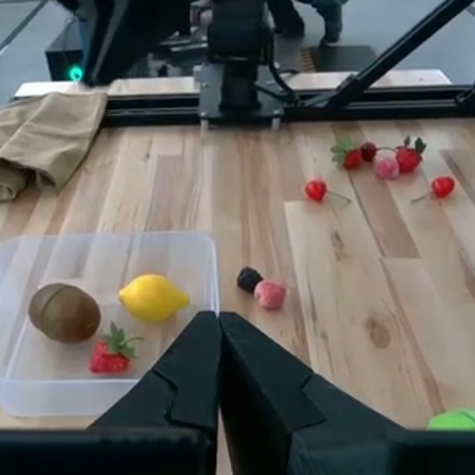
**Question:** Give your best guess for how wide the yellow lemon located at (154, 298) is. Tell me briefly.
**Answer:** About 0.047 metres.

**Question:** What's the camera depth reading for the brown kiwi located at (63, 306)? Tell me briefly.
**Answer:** Somewhere near 0.406 metres.

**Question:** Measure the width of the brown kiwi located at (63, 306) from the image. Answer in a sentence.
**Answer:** That'd be about 0.063 metres.

